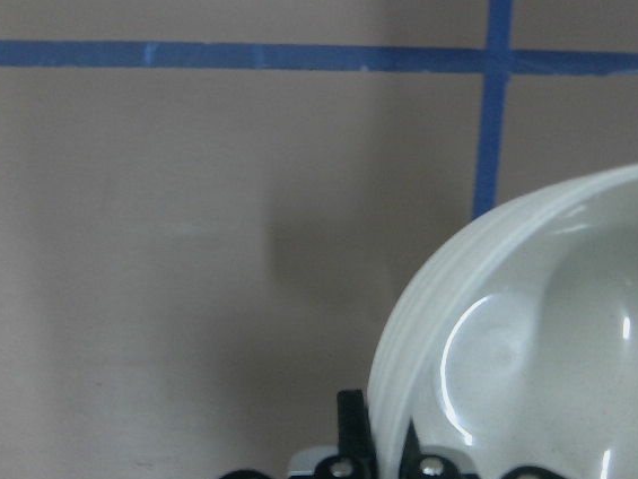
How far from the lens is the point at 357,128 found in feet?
0.707

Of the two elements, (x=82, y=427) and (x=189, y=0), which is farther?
(x=82, y=427)

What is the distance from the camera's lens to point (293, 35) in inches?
8.17

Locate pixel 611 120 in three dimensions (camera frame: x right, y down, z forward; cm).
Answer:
(12.5, -5.1, 22.1)

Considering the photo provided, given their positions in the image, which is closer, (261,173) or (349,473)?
(349,473)

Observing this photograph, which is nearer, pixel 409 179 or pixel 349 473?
pixel 349 473

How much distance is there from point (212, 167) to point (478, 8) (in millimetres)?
125

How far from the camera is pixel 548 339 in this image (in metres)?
0.211

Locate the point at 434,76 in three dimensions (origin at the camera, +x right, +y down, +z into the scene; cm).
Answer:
(4.7, -6.7, 21.4)

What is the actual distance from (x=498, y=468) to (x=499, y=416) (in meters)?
0.019

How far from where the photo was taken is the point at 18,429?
22.9cm

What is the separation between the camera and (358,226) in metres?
0.223

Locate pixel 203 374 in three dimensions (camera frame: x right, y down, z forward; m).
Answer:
(-0.050, 0.059, 0.230)

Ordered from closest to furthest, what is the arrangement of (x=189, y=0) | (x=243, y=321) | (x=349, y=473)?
1. (x=349, y=473)
2. (x=189, y=0)
3. (x=243, y=321)

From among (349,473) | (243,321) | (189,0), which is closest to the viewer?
(349,473)

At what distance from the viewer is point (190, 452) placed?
0.236 metres

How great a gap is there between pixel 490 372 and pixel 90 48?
203mm

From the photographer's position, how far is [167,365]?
0.750 ft

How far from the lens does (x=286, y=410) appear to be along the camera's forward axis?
0.773ft

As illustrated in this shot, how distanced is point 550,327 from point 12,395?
22.7 cm

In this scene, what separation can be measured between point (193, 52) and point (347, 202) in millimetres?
86

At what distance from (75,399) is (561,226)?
0.212 metres

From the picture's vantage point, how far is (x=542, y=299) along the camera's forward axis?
21.0 centimetres
